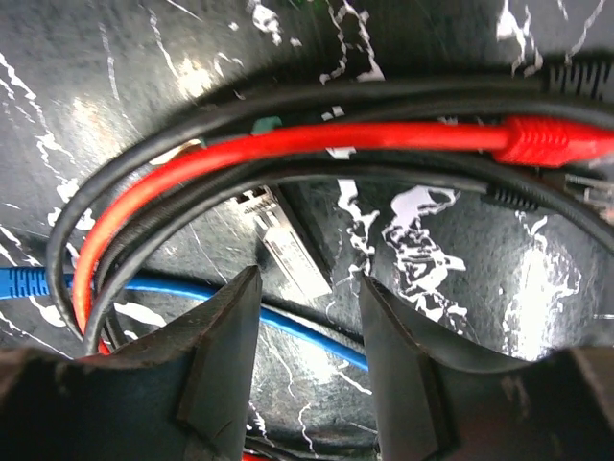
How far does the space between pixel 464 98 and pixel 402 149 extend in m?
0.021

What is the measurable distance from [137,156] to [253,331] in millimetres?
69

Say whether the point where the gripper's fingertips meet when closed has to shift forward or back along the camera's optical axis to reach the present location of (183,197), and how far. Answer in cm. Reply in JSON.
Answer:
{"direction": "back", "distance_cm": 3.4}

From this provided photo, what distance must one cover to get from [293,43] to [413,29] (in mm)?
33

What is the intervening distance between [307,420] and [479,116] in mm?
194

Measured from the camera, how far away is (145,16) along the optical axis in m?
0.104

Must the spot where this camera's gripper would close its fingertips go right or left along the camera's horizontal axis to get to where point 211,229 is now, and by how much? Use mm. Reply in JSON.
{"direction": "left", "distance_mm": 37}

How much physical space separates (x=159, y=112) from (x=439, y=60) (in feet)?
0.283

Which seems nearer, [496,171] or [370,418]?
[496,171]

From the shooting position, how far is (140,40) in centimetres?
10.8

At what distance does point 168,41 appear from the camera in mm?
107

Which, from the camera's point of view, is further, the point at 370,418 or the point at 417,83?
the point at 370,418

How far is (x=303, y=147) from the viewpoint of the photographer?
93 mm

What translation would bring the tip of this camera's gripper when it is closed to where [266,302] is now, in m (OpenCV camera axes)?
(-0.018, 0.010, 0.017)

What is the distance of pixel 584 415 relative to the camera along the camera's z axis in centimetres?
3.1

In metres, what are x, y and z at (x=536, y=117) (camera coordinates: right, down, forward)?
(0.057, -0.029, 0.094)

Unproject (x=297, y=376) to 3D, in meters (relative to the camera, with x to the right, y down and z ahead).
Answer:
(-0.007, 0.075, 0.198)

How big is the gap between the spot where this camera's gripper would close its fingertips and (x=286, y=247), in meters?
0.017

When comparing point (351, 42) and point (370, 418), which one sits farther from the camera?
point (370, 418)

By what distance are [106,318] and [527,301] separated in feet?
0.591

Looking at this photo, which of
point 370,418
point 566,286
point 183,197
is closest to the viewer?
point 183,197

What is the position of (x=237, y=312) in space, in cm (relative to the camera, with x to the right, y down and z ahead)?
(-2.0, 2.2, 10.4)

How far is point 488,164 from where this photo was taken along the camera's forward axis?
0.332 feet

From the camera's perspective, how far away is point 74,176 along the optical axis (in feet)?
0.451

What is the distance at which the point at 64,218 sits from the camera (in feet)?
0.426

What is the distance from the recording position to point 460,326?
6.41 inches

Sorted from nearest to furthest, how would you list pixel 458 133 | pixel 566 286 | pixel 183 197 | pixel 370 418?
pixel 458 133 → pixel 183 197 → pixel 566 286 → pixel 370 418
